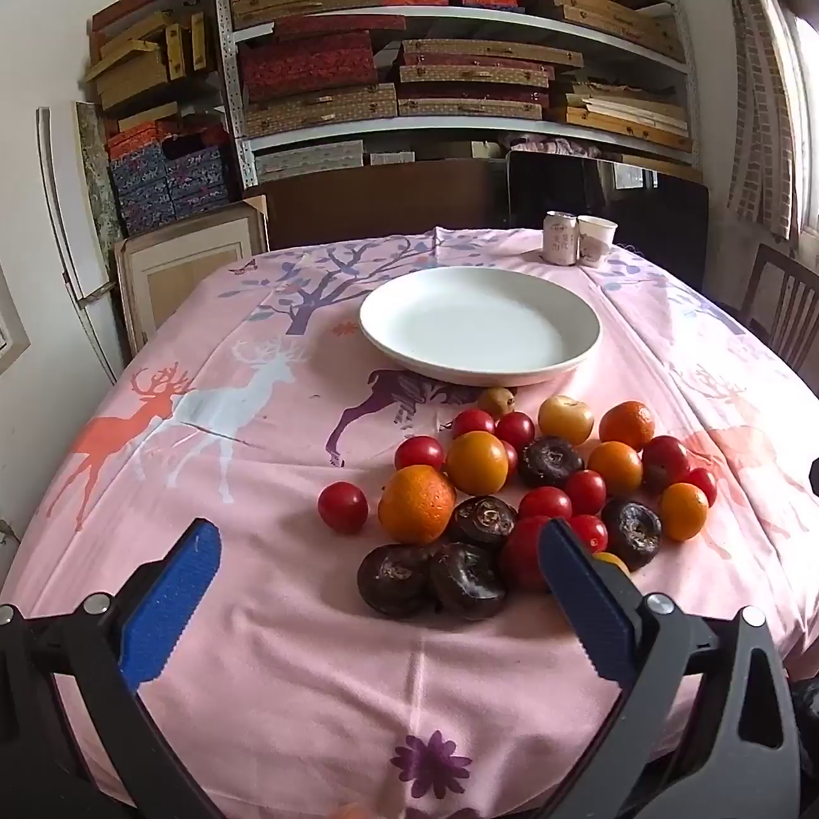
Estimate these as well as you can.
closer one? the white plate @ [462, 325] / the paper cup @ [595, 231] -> The white plate.
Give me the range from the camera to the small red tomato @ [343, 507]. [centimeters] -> 22.3 centimeters.
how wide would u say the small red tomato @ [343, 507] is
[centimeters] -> 3.1 centimeters.
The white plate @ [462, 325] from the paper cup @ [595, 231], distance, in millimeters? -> 370 millimeters.
